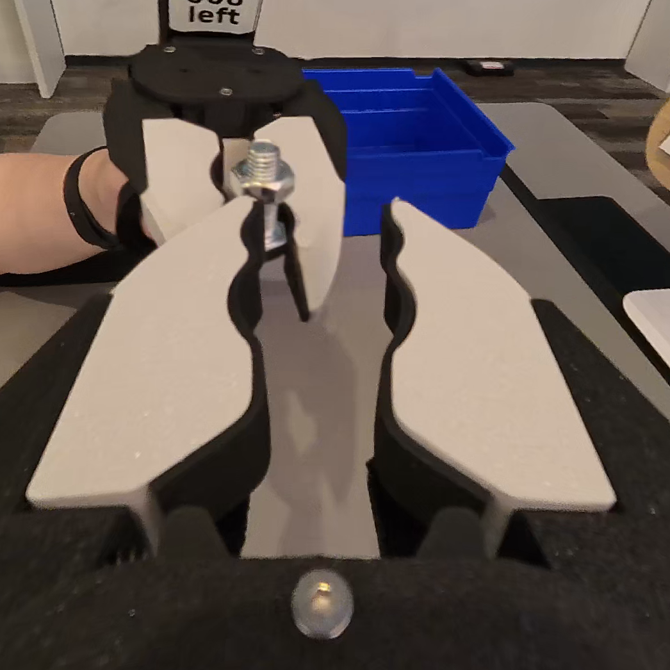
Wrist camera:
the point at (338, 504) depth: 35 cm.
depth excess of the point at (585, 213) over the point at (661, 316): 11 cm.
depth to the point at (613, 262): 52 cm.
